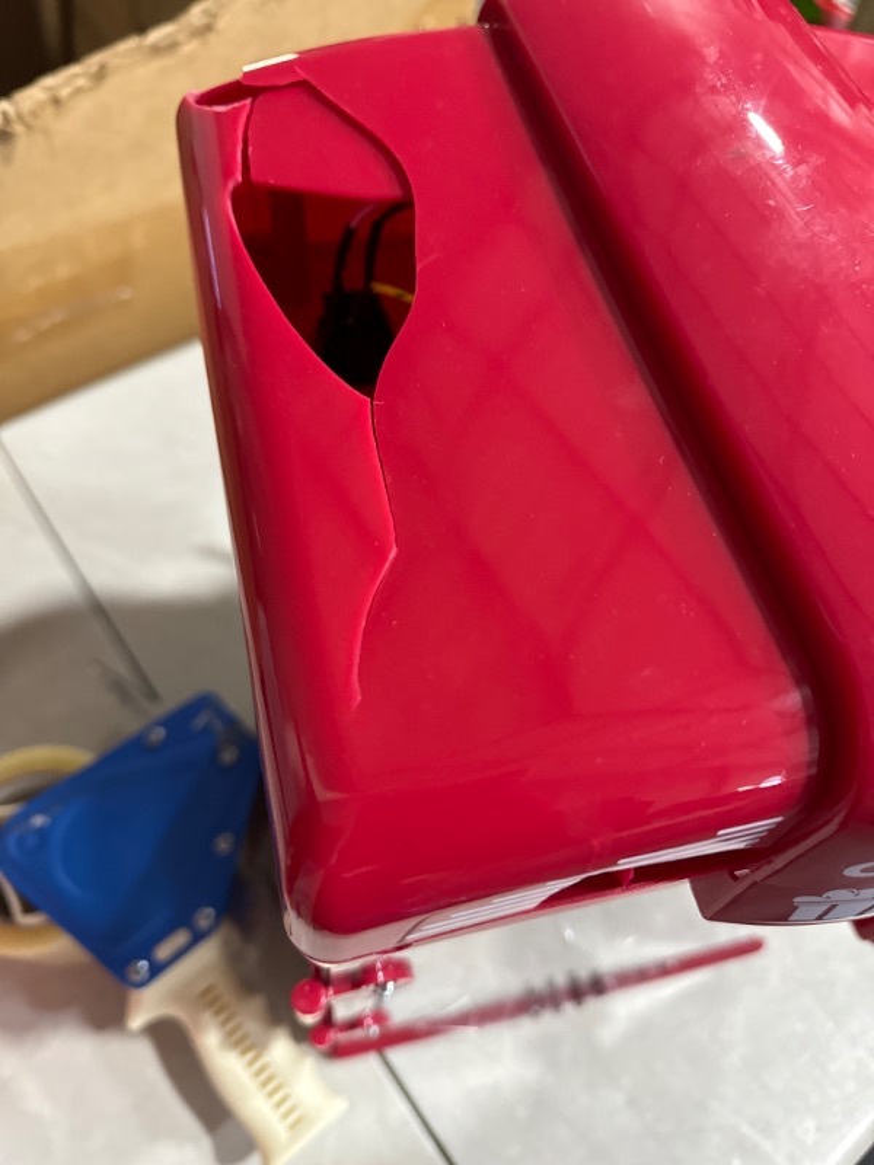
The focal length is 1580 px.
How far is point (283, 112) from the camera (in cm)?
53.8
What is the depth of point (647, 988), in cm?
65.3
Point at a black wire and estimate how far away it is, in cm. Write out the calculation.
Pixel: (369, 246)
Edges: (334, 290), (395, 203)
Span in pixels = √((395 - 334)² + (290 - 203)²) = 106 px
Real span ≈ 3.9 cm
Distance from the camera = focal length × real span / span in pixels = 1580 × 3.9 / 106 = 58.1 cm
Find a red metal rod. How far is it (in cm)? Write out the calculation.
Pixel: (517, 1005)
Edges: (321, 1049), (762, 944)
Span in pixels = √((762 - 321)² + (1049 - 944)²) = 453 px
Real span ≈ 18.6 cm
Distance from the camera = focal length × real span / span in pixels = 1580 × 18.6 / 453 = 64.9 cm
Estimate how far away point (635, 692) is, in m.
0.459
